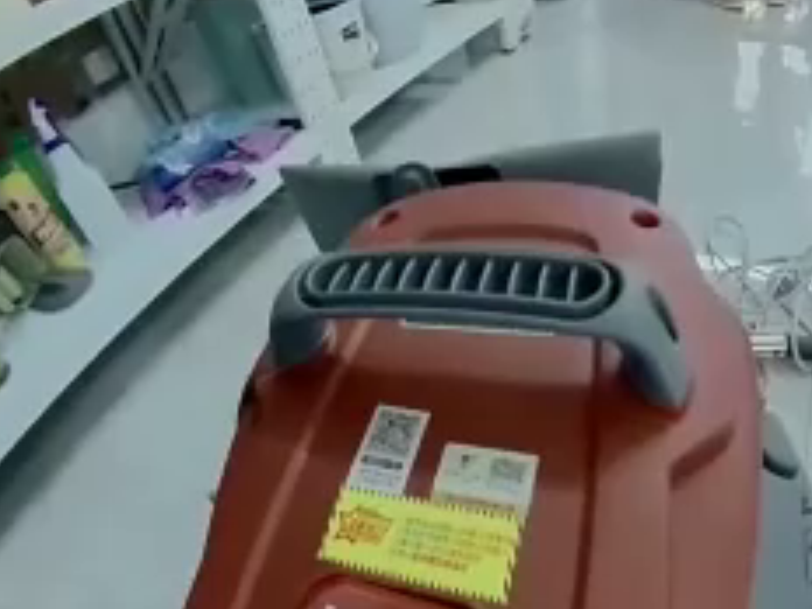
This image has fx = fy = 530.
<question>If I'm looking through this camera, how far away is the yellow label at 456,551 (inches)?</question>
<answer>5.8</answer>
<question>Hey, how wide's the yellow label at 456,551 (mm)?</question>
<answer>25</answer>
